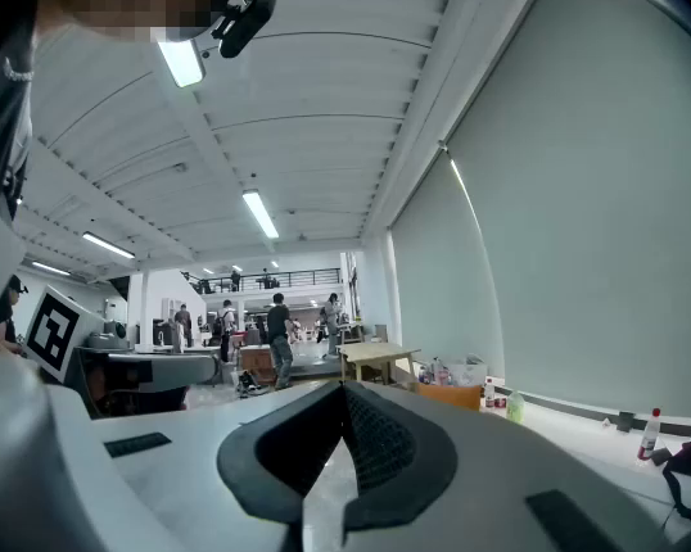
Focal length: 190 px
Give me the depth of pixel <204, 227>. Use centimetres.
292.8
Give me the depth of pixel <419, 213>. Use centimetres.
216.9
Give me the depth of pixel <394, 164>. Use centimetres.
200.1
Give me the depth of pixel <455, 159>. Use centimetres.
142.0
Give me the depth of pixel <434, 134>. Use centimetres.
143.9
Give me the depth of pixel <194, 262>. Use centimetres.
370.8
